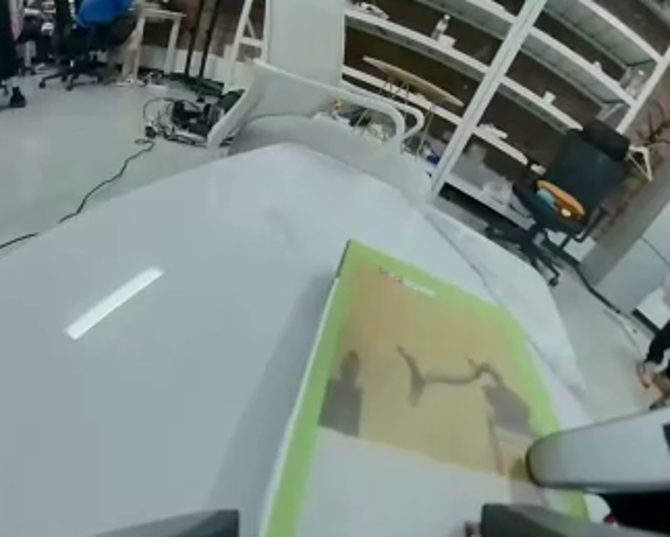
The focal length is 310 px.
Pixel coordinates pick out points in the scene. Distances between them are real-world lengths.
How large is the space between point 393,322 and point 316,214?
0.730ft

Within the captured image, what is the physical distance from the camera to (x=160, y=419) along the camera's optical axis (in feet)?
0.397

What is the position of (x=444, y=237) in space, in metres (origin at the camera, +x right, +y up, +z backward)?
(0.152, 0.048, -0.433)

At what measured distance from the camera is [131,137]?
1.558 metres

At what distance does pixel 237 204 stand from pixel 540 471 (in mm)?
312

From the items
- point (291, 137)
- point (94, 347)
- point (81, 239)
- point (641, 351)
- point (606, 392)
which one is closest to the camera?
point (94, 347)

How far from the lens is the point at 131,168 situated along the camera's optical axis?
126.0 cm

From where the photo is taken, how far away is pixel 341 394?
0.352 feet

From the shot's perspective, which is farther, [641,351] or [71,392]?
[641,351]

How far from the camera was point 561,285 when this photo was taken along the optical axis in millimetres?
2111

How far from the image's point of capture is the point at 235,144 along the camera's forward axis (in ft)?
2.262

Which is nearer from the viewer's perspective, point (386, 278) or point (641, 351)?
point (386, 278)

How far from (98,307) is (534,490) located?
250 mm

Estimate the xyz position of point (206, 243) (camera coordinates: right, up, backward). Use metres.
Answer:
(-0.098, 0.022, -0.238)

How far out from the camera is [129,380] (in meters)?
0.131

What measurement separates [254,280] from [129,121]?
2.187 m

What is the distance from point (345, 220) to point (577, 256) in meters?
3.422

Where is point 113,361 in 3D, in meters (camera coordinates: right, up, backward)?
(-0.113, -0.041, -0.136)

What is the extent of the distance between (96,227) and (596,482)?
336 mm

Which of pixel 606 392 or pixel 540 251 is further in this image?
pixel 540 251

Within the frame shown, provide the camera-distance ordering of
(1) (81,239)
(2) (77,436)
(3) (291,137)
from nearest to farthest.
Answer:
(2) (77,436) < (1) (81,239) < (3) (291,137)

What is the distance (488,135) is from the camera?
220.7cm

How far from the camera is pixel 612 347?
1.673m
